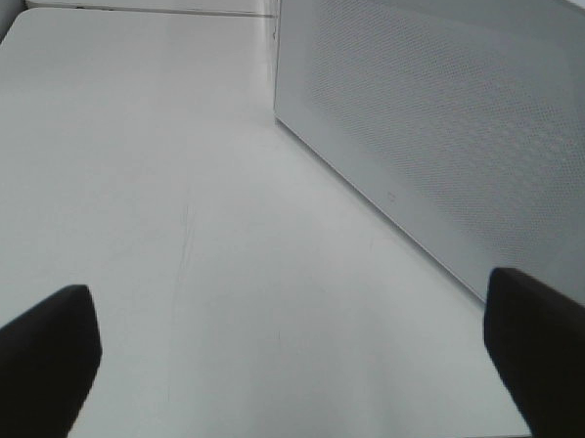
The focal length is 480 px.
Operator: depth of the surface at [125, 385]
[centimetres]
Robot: 37.7 centimetres
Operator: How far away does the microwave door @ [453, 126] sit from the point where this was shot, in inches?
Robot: 14.1 inches
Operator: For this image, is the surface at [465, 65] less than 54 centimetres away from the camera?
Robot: yes
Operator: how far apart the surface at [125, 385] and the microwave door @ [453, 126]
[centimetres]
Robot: 31.5 centimetres
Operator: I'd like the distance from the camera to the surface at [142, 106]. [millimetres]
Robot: 573 millimetres
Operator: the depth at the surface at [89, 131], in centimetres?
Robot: 54.1 centimetres
